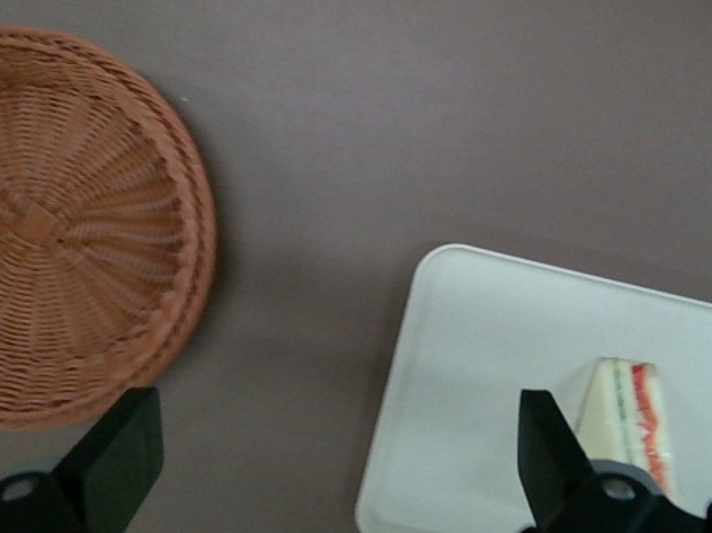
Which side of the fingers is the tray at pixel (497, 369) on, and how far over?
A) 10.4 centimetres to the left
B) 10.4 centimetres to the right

B) 10.4 centimetres to the right

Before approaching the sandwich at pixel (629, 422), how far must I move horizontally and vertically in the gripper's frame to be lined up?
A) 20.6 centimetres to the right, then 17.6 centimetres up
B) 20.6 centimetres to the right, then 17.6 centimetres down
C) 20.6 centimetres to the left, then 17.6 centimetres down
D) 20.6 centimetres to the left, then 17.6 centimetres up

B) 20.6 centimetres to the right, then 17.6 centimetres down

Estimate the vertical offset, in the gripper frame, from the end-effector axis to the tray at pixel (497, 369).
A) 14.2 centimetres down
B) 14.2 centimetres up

A) 14.2 centimetres down

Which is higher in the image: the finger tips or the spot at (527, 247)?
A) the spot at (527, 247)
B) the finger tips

A) the spot at (527, 247)

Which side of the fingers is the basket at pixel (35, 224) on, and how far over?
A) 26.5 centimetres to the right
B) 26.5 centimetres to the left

B) 26.5 centimetres to the left

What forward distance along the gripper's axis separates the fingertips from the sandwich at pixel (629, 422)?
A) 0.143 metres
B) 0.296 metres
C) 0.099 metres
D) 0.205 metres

B) 0.296 metres

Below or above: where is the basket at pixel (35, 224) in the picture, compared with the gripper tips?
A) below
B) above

B) above

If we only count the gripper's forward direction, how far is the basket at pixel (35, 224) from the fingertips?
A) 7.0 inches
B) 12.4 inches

B) 12.4 inches

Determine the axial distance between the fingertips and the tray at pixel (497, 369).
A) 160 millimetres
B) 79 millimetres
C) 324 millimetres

C) 324 millimetres

